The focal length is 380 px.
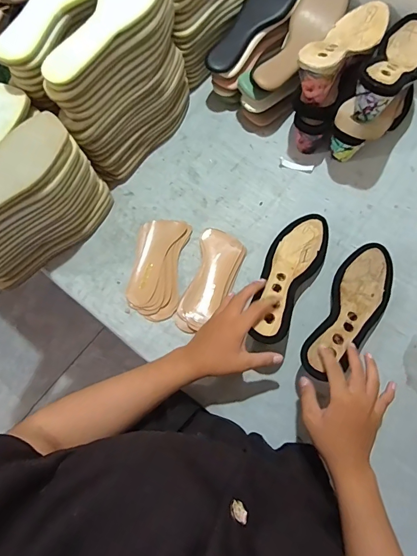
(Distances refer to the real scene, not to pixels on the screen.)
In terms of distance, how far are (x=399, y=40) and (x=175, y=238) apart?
0.490 metres

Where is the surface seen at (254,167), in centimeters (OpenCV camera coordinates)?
(8.6, -20.8, 70.4)

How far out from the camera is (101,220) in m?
0.684

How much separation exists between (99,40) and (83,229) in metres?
0.291

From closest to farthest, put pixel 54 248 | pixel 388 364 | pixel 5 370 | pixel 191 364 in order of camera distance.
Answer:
pixel 191 364 → pixel 388 364 → pixel 54 248 → pixel 5 370

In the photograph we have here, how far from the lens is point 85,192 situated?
0.613 metres

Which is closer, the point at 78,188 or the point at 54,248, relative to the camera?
the point at 78,188

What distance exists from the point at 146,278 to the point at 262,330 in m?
0.225

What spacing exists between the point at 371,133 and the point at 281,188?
170 millimetres

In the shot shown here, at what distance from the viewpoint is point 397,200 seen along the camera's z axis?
2.157 feet

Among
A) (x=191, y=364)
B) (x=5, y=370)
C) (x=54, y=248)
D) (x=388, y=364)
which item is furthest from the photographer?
(x=5, y=370)

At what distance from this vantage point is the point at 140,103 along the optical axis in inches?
24.35

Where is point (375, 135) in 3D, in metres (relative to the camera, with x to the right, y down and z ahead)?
(0.271, -0.232, 0.602)

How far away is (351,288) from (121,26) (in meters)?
0.504

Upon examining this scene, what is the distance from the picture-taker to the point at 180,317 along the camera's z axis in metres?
0.618

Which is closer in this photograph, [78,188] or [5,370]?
[78,188]

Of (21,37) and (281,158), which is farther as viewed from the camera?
(281,158)

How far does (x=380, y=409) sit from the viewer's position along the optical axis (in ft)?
1.576

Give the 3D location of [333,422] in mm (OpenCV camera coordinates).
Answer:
(148, 169, 453)

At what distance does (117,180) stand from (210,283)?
0.898 feet

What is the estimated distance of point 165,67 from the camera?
0.619 metres

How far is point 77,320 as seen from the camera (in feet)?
4.639

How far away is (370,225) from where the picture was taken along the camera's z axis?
649 millimetres
